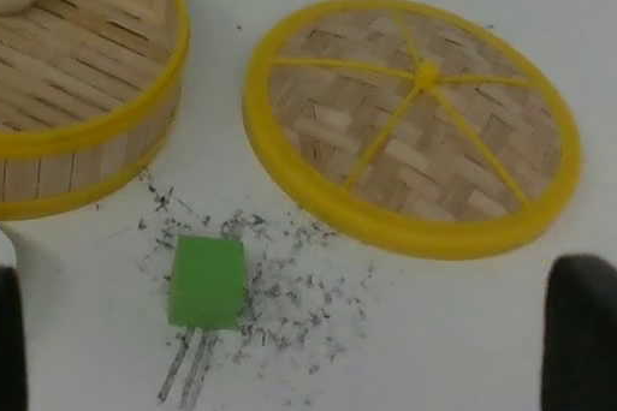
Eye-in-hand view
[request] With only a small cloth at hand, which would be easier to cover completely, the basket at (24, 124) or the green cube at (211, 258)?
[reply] the green cube
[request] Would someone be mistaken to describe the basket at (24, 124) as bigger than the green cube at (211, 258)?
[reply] no
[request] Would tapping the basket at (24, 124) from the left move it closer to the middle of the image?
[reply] yes
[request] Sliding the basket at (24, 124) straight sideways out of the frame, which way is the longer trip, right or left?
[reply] right
